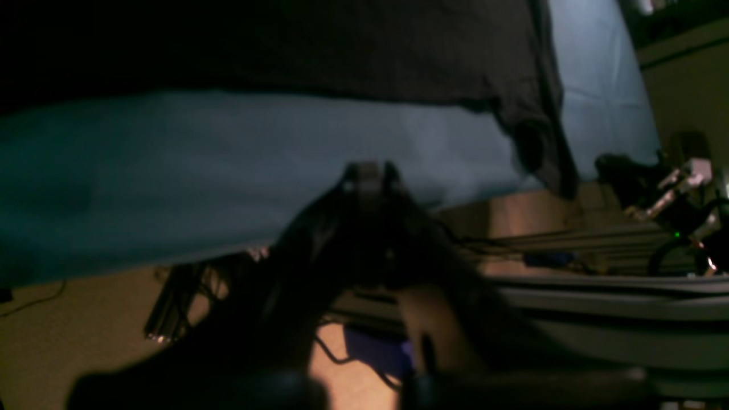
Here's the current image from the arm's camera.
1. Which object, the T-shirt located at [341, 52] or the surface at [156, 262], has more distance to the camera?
T-shirt located at [341, 52]
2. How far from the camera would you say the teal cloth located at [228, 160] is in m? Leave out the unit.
0.192
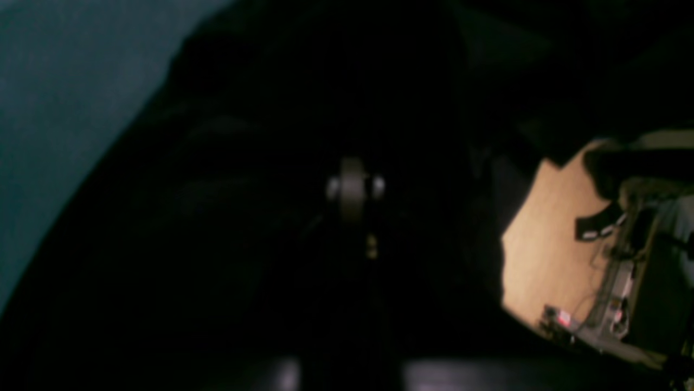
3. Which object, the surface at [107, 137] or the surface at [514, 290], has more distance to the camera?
surface at [514, 290]
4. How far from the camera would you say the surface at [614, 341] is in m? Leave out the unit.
1.262
